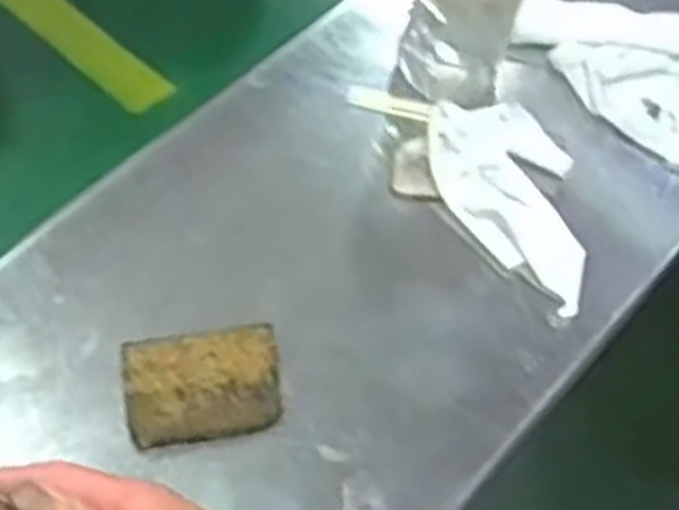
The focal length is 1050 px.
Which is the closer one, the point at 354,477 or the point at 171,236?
the point at 354,477

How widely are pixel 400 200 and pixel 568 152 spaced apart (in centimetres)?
9.5

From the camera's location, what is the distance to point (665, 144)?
23.14 inches

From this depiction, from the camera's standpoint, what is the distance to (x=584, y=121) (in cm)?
58.6

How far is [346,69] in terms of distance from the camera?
59.5cm

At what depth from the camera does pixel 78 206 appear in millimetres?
528

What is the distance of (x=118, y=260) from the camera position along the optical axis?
518 mm

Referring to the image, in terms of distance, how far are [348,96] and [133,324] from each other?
180mm

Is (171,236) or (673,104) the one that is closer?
(171,236)

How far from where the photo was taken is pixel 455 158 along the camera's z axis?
561 millimetres

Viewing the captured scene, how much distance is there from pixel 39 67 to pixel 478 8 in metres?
0.26

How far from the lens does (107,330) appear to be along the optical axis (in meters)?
0.50

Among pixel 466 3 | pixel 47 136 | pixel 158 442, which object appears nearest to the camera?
pixel 158 442

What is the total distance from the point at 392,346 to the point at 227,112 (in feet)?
0.53

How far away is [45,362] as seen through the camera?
0.49 meters

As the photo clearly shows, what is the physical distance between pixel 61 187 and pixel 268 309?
152 mm

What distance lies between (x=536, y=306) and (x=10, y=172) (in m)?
0.29

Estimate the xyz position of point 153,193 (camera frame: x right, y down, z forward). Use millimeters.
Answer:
(-96, -32, 540)

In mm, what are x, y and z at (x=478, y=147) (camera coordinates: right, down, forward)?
(74, -58, 565)

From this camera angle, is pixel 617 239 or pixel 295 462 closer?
pixel 295 462

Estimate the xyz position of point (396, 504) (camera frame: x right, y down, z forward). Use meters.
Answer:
(0.025, 0.110, 0.476)

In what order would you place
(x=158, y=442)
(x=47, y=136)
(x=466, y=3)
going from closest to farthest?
(x=158, y=442) → (x=466, y=3) → (x=47, y=136)

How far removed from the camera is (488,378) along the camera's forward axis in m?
0.51
